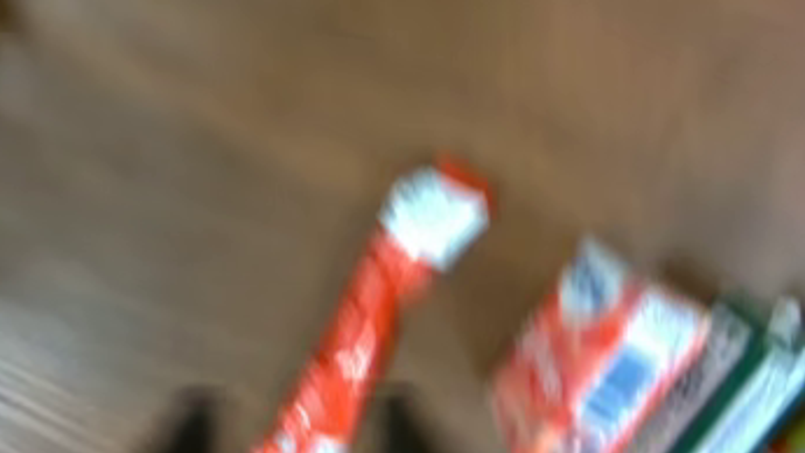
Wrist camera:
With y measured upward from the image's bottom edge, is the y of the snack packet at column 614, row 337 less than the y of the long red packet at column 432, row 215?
Yes
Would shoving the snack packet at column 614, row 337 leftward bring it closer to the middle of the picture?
Yes
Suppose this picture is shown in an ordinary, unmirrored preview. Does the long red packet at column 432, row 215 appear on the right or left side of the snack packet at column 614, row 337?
Left
